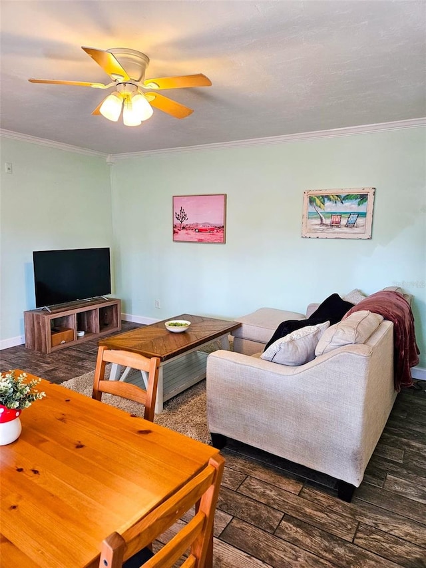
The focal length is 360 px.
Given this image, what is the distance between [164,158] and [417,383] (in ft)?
13.3

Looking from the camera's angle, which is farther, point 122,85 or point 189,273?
point 189,273

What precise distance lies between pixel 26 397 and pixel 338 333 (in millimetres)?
1531

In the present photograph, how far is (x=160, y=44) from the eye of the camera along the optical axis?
205 cm

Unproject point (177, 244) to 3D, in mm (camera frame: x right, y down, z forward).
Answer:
(-499, -550, 5047)

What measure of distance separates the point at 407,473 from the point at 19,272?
434 centimetres

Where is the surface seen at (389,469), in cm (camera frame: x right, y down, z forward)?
(108, 114, 221)

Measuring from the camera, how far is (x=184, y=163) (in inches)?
189

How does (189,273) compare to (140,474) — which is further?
(189,273)

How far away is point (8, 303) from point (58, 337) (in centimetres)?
72

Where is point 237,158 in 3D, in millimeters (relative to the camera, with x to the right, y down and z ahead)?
(305, -1539, 4406)

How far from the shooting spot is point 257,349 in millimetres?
3566

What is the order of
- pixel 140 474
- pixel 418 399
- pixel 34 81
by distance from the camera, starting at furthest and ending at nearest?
pixel 418 399
pixel 34 81
pixel 140 474

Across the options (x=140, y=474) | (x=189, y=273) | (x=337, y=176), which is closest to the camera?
(x=140, y=474)

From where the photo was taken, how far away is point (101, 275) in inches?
195

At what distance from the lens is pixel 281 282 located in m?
4.29

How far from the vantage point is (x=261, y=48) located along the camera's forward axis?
209 centimetres

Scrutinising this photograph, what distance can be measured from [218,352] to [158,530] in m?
1.60

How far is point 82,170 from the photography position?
5.03 metres

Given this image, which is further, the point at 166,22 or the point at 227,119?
the point at 227,119

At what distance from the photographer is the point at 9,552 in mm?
768

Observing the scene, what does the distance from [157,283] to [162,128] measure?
225 centimetres

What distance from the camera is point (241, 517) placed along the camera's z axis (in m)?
1.83
